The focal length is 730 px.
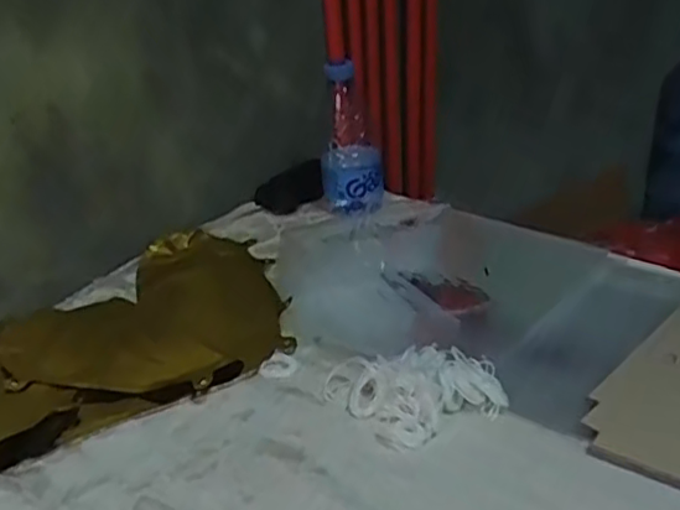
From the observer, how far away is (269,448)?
49.3cm

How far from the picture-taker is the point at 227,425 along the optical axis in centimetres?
51.5

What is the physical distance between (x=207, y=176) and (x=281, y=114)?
115 millimetres

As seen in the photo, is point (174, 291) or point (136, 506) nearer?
point (136, 506)

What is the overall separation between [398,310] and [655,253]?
2.701 feet

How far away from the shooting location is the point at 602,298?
0.593 meters

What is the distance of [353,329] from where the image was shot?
592 mm

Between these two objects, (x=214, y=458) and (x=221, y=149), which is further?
(x=221, y=149)

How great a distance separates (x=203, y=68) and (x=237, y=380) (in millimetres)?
372

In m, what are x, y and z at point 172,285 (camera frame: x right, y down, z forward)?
(-0.159, 0.029, 0.690)

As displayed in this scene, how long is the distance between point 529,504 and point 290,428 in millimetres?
170

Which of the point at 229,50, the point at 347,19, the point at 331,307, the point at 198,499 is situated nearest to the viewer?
the point at 198,499

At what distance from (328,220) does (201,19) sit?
24.4 centimetres

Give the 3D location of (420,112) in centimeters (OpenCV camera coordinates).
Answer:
(11.7, -20.7, 105.3)

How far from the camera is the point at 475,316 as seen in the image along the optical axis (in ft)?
1.940

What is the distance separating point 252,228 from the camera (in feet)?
2.607

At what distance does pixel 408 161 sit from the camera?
3.456 ft

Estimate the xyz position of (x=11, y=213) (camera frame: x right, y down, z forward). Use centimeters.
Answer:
(-28.5, -3.6, 63.2)

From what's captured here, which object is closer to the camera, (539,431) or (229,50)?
(539,431)

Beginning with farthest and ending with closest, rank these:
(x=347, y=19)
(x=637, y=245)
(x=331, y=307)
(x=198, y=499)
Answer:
1. (x=637, y=245)
2. (x=347, y=19)
3. (x=331, y=307)
4. (x=198, y=499)

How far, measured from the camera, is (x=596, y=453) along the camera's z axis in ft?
1.451

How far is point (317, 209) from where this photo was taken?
80.5 cm

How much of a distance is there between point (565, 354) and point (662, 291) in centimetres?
10.7
